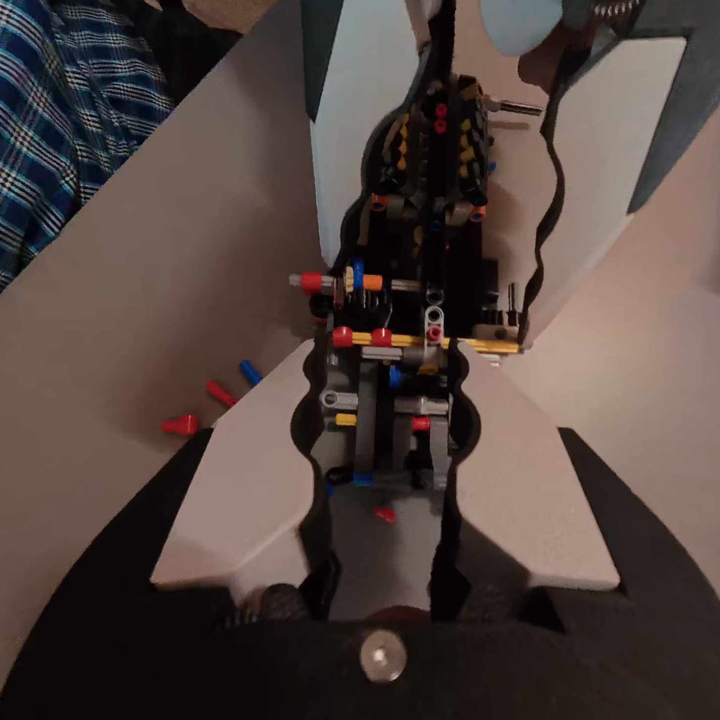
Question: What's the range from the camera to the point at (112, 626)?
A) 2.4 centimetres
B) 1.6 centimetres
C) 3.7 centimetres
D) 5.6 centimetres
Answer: D

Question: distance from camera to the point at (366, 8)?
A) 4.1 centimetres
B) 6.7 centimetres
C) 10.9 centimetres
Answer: C

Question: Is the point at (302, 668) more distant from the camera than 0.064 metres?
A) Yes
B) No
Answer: B

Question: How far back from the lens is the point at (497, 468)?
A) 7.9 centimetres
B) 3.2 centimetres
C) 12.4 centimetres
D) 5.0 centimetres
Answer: A

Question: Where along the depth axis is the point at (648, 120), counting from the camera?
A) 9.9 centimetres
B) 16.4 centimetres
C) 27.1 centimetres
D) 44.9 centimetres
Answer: A

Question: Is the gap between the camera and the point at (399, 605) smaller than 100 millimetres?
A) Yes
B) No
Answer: B

